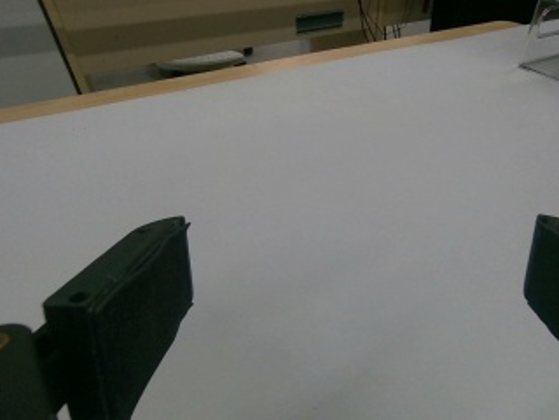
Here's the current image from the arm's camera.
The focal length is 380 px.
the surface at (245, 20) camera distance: 140.2 cm
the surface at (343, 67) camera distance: 42.9 cm
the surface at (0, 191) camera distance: 27.5 cm
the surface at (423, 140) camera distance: 29.5 cm
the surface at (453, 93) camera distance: 36.0 cm
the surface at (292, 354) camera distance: 16.4 cm
